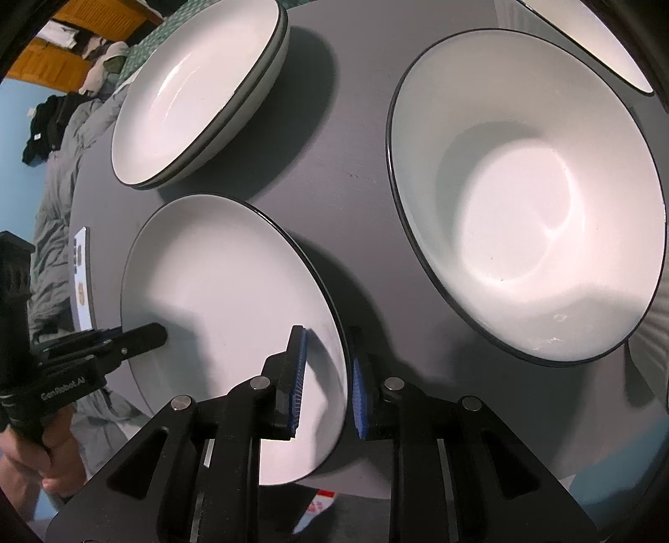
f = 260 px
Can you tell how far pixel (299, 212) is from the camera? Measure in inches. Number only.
5.1
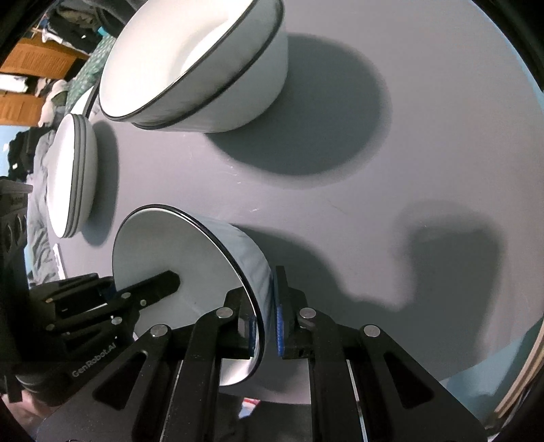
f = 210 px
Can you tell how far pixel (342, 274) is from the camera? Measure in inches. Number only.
4.7
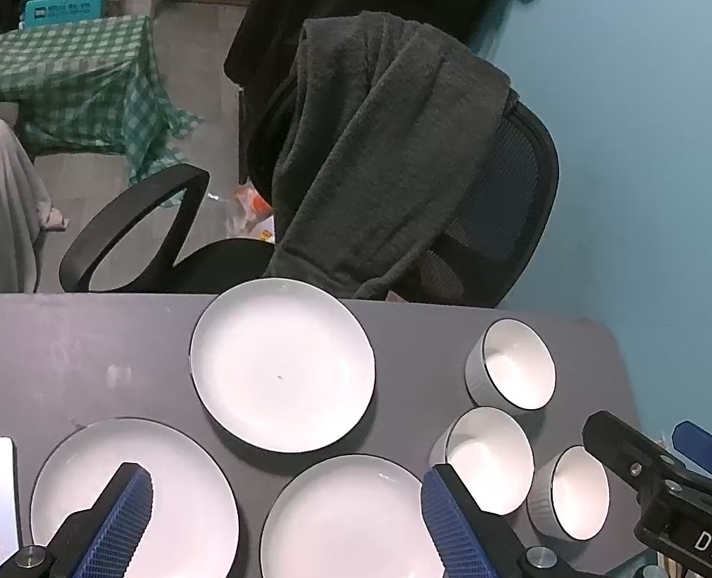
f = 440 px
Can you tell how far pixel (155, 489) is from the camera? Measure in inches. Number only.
11.8
